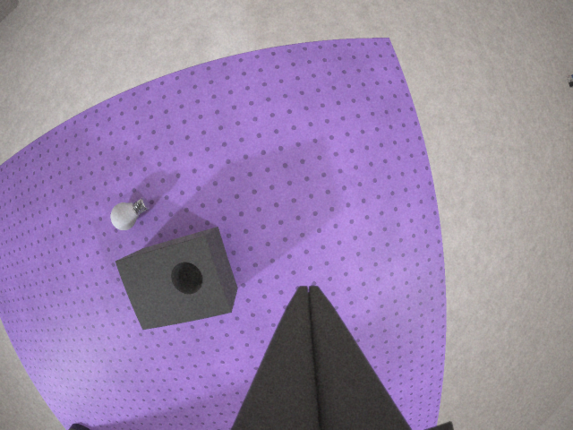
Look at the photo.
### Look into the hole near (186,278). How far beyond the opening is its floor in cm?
2.3

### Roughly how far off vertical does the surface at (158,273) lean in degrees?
90

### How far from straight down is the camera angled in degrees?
7

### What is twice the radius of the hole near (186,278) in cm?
2.8

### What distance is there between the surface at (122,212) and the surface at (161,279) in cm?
8.4

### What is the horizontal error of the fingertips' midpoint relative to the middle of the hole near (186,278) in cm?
8.8

